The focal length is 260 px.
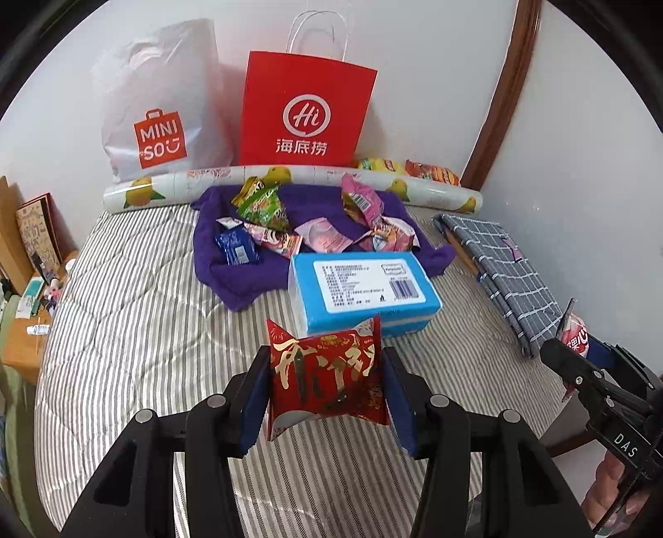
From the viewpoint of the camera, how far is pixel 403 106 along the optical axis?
501mm

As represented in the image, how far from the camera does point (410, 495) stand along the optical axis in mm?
171

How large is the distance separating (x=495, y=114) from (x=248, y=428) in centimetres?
90.2

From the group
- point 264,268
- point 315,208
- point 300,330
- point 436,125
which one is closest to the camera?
point 300,330

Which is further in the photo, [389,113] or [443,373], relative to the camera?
[389,113]

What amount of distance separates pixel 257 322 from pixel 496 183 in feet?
2.61

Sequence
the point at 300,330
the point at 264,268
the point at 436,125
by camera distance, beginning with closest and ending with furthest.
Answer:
the point at 300,330
the point at 264,268
the point at 436,125

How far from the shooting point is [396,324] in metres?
0.27

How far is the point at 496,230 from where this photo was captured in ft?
1.68

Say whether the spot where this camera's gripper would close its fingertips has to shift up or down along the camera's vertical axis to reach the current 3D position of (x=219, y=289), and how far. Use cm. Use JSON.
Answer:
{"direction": "up", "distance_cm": 3.3}

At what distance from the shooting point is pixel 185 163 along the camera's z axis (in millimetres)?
348

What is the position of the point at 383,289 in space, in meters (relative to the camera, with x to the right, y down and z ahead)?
(0.058, 0.002, 0.259)

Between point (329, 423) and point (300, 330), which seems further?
point (300, 330)

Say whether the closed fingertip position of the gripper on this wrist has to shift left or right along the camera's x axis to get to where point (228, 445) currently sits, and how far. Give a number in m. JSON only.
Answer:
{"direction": "left", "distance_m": 0.030}

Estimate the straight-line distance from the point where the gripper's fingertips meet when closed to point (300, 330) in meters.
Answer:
0.12

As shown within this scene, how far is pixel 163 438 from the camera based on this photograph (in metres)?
0.06

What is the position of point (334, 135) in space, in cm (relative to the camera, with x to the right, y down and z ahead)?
(1.3, -28.6, 41.8)

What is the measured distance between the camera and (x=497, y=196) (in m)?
0.63

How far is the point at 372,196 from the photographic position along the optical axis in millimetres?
386

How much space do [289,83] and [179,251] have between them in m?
0.32

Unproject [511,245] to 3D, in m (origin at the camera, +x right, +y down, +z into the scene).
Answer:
(0.441, -0.102, 0.490)

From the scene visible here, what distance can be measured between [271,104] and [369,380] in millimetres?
437

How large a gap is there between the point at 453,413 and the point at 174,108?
18.33 inches

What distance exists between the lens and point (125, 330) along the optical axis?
21.9cm

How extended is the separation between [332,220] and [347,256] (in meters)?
0.16

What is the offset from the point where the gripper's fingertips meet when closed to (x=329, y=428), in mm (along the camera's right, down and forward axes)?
(2, 95, 80)

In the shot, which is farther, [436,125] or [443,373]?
[436,125]
